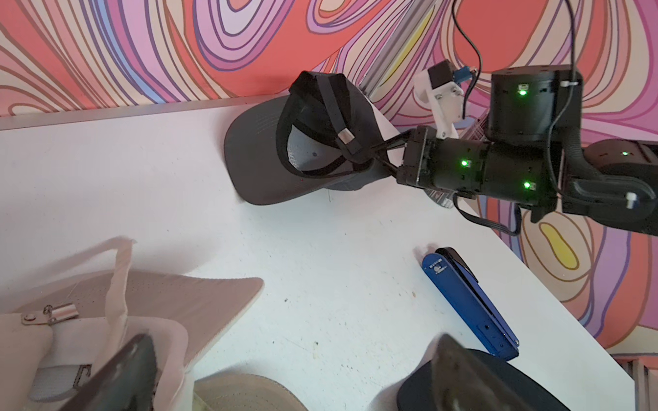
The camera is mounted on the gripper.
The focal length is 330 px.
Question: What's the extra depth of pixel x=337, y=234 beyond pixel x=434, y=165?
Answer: 90 mm

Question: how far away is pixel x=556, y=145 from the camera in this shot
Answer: 335 mm

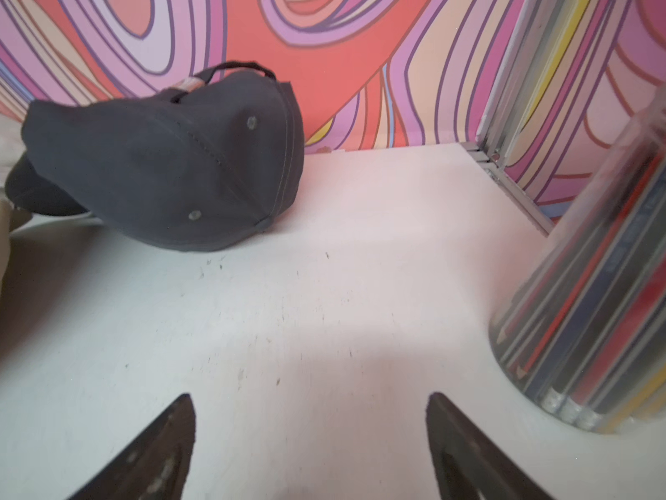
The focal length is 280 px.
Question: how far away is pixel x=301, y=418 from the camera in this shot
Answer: 169 mm

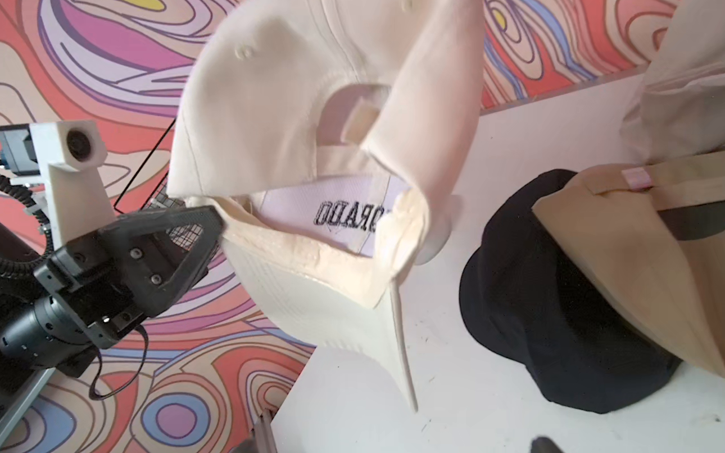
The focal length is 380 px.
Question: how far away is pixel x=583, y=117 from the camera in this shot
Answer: 495 mm

